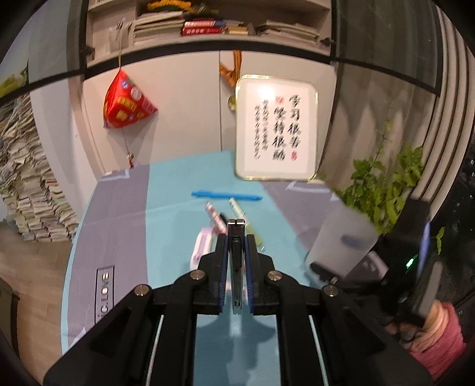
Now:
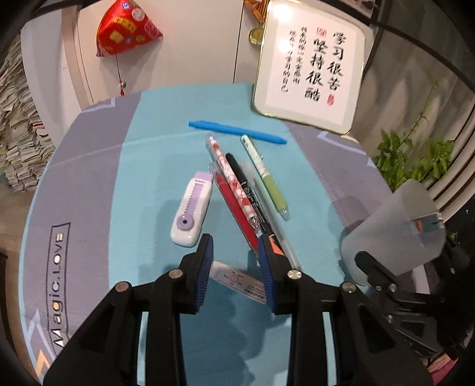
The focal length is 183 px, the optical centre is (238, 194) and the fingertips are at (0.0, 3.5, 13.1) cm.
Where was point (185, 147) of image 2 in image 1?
[191, 211]
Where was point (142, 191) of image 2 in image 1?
[166, 243]
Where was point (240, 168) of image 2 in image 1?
[230, 222]
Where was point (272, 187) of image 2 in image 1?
[252, 231]
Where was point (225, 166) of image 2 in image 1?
[219, 222]
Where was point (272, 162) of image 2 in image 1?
[252, 214]
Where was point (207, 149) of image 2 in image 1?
[207, 212]
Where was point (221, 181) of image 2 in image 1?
[218, 232]
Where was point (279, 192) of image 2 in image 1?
[257, 234]
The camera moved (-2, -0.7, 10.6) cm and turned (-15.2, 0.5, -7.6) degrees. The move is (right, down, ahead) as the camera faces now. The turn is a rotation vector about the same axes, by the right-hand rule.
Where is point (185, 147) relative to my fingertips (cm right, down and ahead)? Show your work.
In image 1: (191, 211)
Lens distortion: small
With the camera's turn undone = (191, 211) rotated by (15.2, -0.5, 7.6) degrees = (190, 156)
Parallax in y = 156 - 147 = 9 px, too small to triangulate
Estimated depth: about 22.3 cm
Right of the camera: about -6.9 cm
Down from the camera: about -6.0 cm
Offset = (right, down, depth) - fingertips = (-6.9, -6.0, 22.3) - (0.0, 3.5, 13.1) = (-6.9, -9.5, 9.2) cm
Would closing now pinch that exact spot? no
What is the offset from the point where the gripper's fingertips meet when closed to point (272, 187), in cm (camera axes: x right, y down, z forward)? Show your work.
In image 1: (252, 231)
Lens distortion: small
With the camera's turn undone = (252, 231) rotated by (15.2, -0.5, 7.6) degrees = (248, 183)
Parallax in x = 248 - 272 = -24 px
Pixels from centre = 248 - 238 = 10 px
Depth = (focal length * move right - pixels from centre * move ahead) / parallax = (183 * (-2) - 10 * 10.6) / (-24) = (-366 - 106) / (-24) = -472 / (-24) = 19.7 cm
Right of the camera = (x - centre x) * depth / focal length = (272 - 238) * 19.7 / 183 = 3.7 cm
Down from the camera = (y - centre y) * depth / focal length = (187 - 194) * 19.7 / 183 = -0.8 cm
Offset = (right, down, depth) - fingertips = (3.7, -0.8, 19.7) - (0.0, 3.5, 13.1) = (3.7, -4.3, 6.6) cm
Would closing now pinch that exact spot? no
